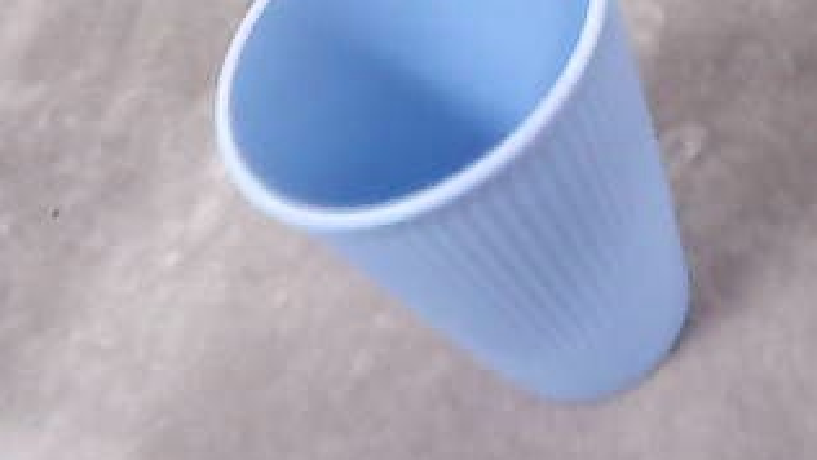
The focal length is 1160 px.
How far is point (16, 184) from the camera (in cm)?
42.3
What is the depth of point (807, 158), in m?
0.300
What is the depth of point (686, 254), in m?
0.301
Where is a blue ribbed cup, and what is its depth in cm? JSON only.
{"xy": [430, 104], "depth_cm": 27.9}
